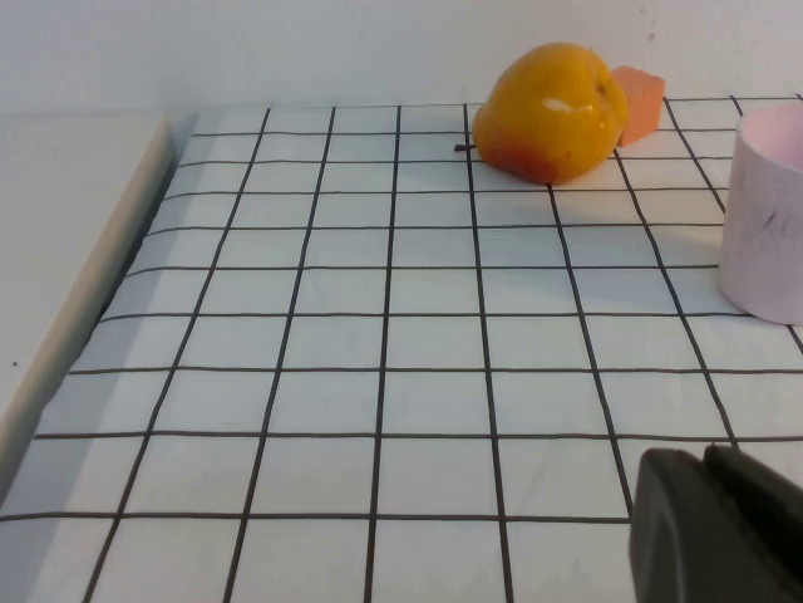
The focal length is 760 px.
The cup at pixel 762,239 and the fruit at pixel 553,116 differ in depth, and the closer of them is the cup.
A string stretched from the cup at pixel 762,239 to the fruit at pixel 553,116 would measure 14.2 cm.
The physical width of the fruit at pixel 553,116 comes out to 8.0 cm.
